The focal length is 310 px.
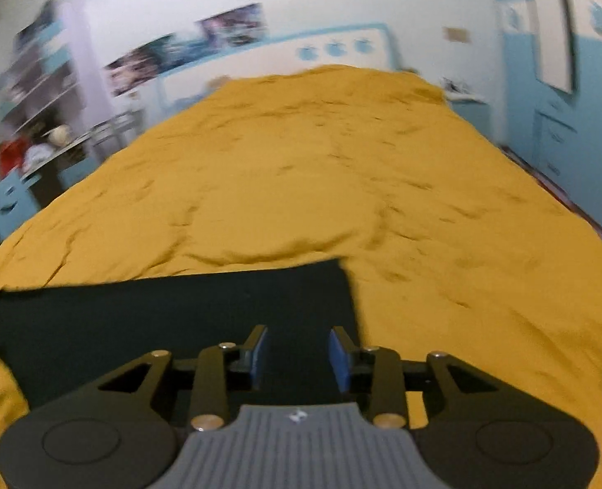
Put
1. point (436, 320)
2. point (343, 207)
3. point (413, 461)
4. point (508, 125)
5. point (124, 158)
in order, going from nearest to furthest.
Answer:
point (413, 461)
point (436, 320)
point (343, 207)
point (124, 158)
point (508, 125)

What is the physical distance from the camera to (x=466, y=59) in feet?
5.082

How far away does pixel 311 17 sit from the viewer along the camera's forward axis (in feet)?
5.143

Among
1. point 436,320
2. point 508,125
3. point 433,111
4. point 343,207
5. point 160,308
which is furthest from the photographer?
point 508,125

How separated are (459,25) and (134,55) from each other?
2.282 metres

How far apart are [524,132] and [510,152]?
248 mm

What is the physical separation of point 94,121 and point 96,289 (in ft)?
7.260

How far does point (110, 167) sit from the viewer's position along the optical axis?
42.68 inches

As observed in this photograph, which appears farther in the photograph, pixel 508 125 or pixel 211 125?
pixel 508 125

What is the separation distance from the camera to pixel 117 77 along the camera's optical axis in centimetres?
188.0

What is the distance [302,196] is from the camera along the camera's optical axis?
0.515 meters

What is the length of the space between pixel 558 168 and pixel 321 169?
1.487 meters

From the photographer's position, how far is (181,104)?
159.8 centimetres

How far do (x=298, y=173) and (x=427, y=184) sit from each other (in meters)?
0.261

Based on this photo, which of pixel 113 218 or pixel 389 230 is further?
pixel 113 218

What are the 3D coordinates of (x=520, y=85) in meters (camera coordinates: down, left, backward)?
(-1.009, -1.360, -1.382)

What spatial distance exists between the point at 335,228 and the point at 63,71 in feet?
8.589

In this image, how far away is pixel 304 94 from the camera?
1.304 meters

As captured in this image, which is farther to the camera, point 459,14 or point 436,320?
point 459,14

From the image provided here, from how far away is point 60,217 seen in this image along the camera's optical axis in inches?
30.98

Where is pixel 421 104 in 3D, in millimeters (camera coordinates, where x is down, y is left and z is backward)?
(-539, -461, -1040)

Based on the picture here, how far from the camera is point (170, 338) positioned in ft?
0.952

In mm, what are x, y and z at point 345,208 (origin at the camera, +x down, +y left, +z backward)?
(-52, -65, -447)
